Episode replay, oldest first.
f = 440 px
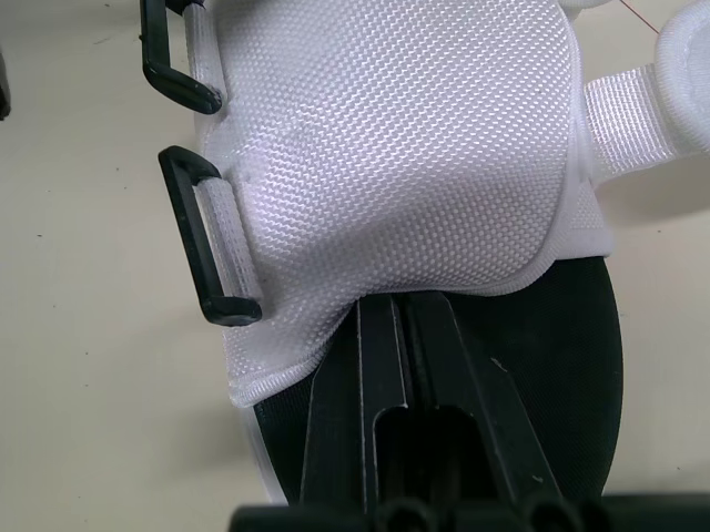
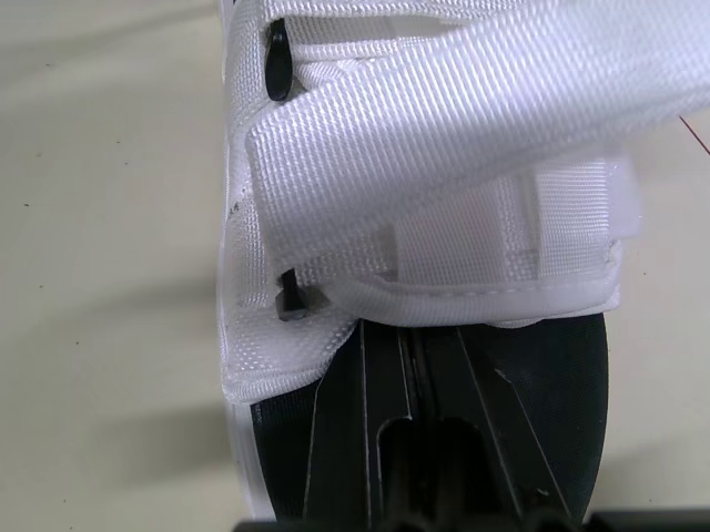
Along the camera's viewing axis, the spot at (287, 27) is 3.1 in out.
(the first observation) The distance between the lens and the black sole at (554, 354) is 3.8 in.
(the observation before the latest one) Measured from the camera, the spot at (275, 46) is 3.5 in away.
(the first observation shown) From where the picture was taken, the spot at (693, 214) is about 5.3 in away.
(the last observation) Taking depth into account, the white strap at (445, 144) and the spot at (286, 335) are 1.7 in apart.
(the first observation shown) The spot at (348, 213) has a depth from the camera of 3.1 in.
